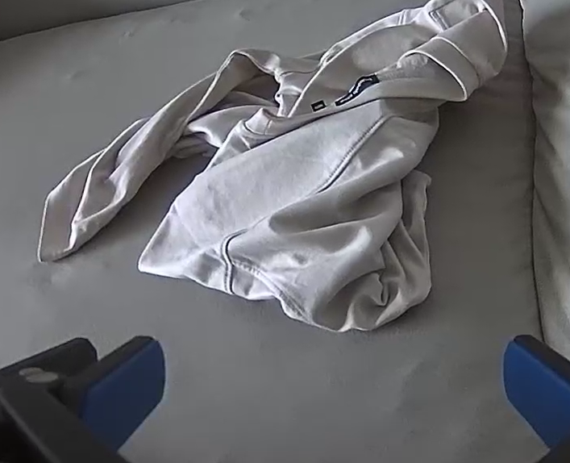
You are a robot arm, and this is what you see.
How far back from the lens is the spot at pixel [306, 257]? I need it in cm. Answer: 36.0
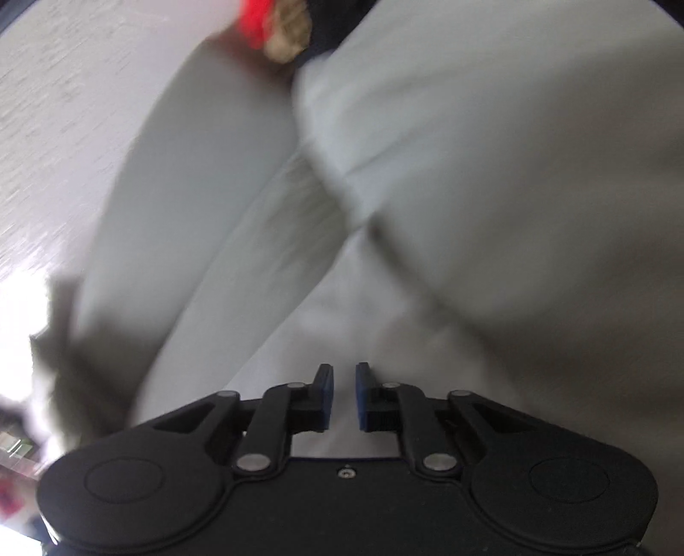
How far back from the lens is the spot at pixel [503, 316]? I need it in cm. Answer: 11.1
